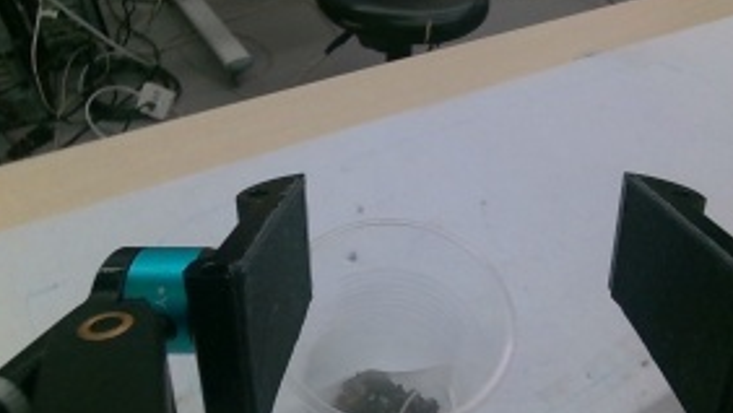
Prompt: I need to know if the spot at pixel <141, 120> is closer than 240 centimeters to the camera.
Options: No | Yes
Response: Yes

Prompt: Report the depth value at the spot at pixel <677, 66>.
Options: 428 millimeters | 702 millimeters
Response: 428 millimeters

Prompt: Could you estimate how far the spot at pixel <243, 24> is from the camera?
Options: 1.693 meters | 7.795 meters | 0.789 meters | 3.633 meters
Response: 1.693 meters

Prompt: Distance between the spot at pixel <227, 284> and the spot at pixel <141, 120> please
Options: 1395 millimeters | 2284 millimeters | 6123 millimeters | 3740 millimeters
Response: 1395 millimeters

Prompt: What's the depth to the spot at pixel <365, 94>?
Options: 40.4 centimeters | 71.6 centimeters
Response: 40.4 centimeters

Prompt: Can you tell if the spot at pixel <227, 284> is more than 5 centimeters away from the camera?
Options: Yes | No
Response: Yes

